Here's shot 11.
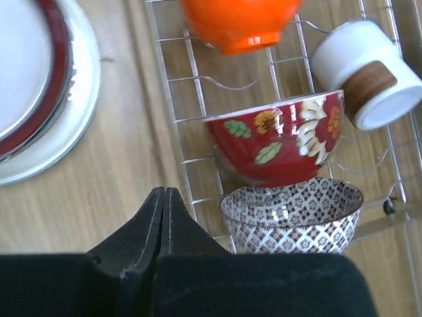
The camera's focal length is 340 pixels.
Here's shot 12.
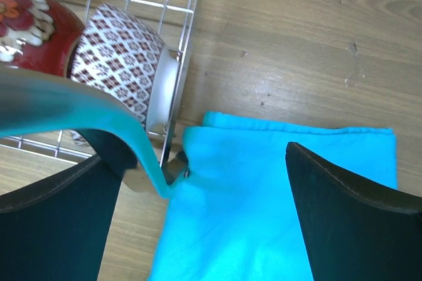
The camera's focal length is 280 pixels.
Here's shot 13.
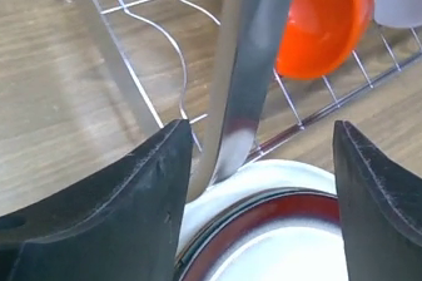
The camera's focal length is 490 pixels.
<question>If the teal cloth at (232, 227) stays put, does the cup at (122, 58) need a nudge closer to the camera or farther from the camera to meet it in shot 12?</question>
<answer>farther</answer>
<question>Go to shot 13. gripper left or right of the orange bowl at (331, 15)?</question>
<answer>left</answer>
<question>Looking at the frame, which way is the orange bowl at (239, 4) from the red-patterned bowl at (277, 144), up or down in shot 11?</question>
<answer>up</answer>
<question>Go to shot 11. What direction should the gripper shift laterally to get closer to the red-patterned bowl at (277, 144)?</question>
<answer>right</answer>
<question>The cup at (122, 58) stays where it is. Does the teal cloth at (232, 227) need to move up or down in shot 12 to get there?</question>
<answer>up</answer>
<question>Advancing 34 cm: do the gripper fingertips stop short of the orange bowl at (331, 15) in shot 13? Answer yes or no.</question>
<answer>no</answer>
